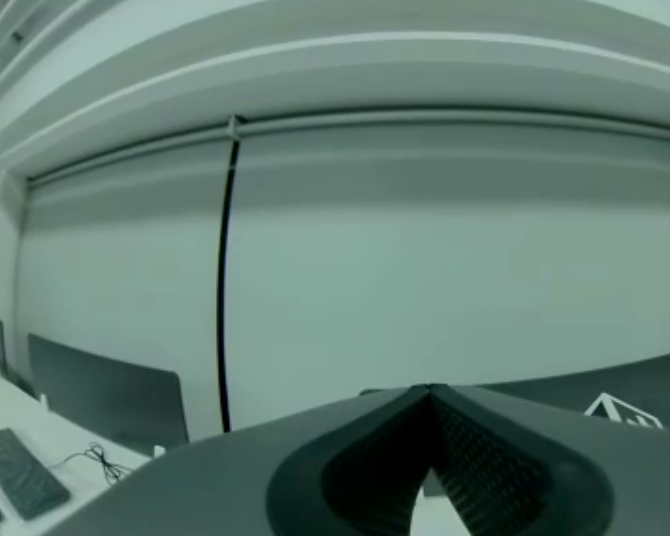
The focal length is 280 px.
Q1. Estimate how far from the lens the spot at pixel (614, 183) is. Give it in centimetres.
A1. 59.9 cm

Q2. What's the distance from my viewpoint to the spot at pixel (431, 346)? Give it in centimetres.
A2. 73.9 cm

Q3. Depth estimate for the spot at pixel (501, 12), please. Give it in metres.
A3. 0.548 m

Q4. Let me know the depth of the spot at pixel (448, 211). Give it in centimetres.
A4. 75.9 cm

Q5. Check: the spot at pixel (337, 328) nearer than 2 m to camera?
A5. yep

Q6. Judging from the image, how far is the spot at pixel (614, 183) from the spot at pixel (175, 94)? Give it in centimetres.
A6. 148.4 cm

